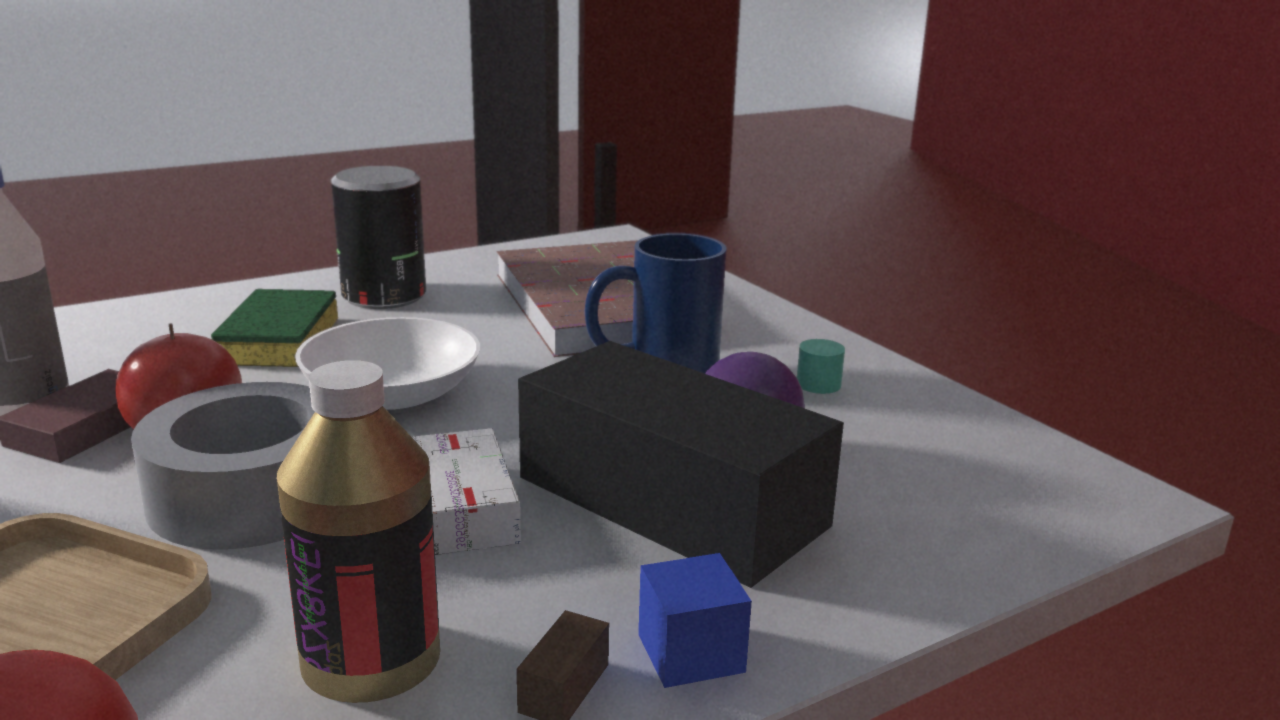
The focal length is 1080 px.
Operator: How far would I have to move to get from the box seen at [681, 456] to point [643, 32] in a straight line? In cm, please. Number only.
Robot: 339.9
Operator: How far would I have to move to get from the bowl seen at [398, 355] to the cylinder seen at [820, 365] in a straight line? In cm, please. Number only.
Robot: 31.5
Operator: How far would I have to move to get from point [601, 96] to the can seen at [379, 236] in a straight line? In cm, please. Number only.
Robot: 296.6
Operator: How far would I have to move to get from point [523, 712] to point [294, 485] in a straight line? In cm, please. Number only.
Robot: 14.1
Operator: How far would I have to move to get from point [409, 292] to point [1199, 409] in a straight line? In cm, please. Number only.
Robot: 239.7
Operator: What's the camera's distance to point [294, 485]? In cm, please. Number only.
Robot: 44.6
Operator: Which is nearer to us in this shot, the box seen at [681, 456] or the bowl seen at [398, 355]?
Robot: box
